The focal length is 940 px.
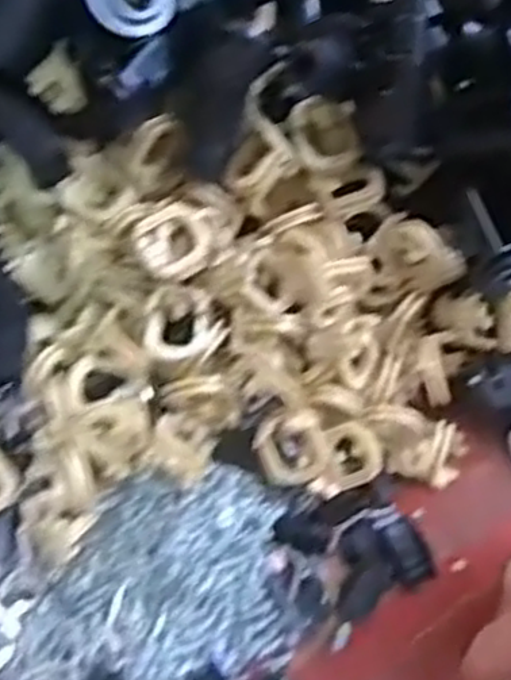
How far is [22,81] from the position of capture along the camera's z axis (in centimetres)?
33.3

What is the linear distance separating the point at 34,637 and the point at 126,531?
0.161ft

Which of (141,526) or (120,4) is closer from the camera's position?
(120,4)

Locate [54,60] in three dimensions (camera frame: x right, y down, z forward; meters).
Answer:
(-0.072, -0.100, 0.337)

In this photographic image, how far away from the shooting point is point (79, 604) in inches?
12.78

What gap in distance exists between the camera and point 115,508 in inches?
12.91

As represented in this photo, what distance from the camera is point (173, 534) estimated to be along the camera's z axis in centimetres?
31.5

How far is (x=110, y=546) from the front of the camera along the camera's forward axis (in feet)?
1.069

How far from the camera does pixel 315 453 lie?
1.049 ft

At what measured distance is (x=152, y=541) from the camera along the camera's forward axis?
321 millimetres

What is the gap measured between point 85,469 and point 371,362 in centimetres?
10.5

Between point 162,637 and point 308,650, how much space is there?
0.051 metres

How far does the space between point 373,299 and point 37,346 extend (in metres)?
0.121

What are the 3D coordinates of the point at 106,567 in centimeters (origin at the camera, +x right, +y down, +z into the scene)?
(-5.2, 7.9, 32.5)

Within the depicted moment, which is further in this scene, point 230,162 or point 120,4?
point 230,162

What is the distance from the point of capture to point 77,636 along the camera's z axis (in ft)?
1.061

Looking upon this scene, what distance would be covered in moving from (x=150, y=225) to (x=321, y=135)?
0.223ft

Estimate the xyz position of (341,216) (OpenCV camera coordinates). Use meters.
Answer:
(0.030, -0.043, 0.330)

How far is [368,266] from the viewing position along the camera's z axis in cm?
32.3

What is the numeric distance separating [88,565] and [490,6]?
0.784ft
